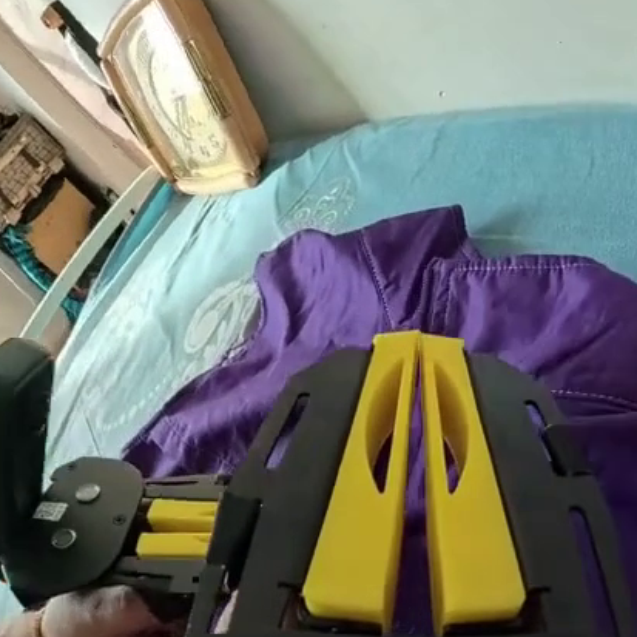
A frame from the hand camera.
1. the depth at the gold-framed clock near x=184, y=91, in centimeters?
roughly 69.8 cm
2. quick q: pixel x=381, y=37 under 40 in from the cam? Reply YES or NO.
YES
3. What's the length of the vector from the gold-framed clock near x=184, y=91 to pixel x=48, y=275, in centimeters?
roughly 220.0 cm
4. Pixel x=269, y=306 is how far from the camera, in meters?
roughly 0.457 m
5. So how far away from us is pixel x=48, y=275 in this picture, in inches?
roughly 94.3 in
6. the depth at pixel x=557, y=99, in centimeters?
roughly 37.5 cm
